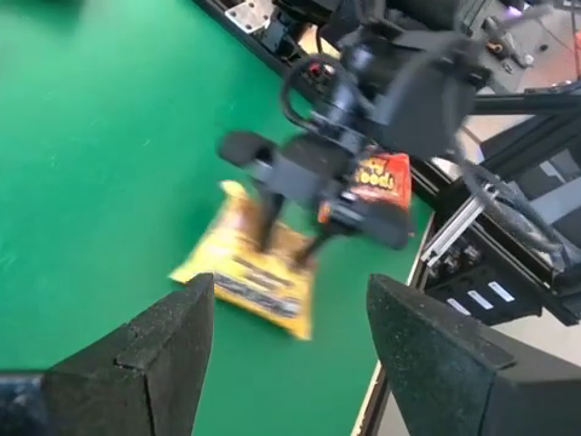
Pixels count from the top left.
The z-distance from the camera to pixel (75, 132) is 388 millimetres.
Of pixel (1, 331) and pixel (136, 80), the more remote from the camera is pixel (136, 80).
The photo places pixel (263, 236) at a depth of 398 millimetres.
The distance from the camera to pixel (119, 273) is 345 millimetres.
The camera sees pixel (316, 401) at a depth of 382 millimetres.
Straight-line distance, pixel (75, 132) to pixel (97, 345): 392 millimetres.
